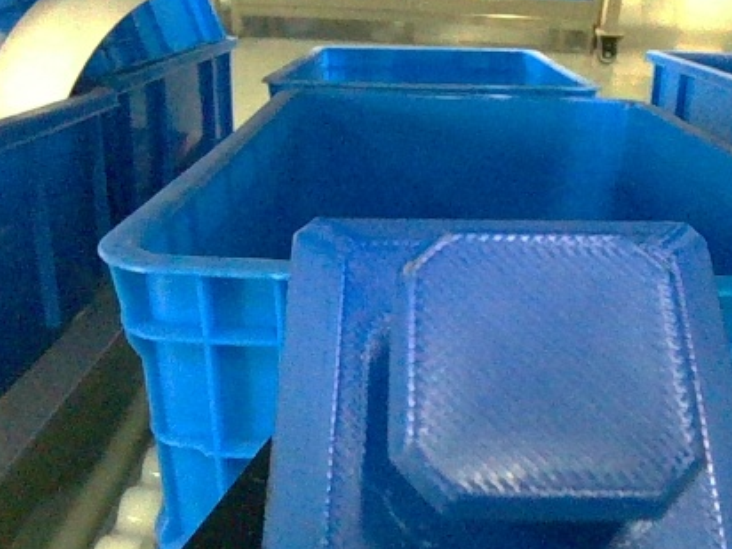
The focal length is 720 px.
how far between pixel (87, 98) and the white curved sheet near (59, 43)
approx 5.3 centimeters

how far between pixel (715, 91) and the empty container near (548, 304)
approx 86.8 centimeters

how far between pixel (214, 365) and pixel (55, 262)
approx 33.6 centimeters

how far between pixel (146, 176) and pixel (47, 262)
approx 24.0 centimeters

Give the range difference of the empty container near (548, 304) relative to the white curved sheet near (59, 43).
Something like -51.7 centimeters.

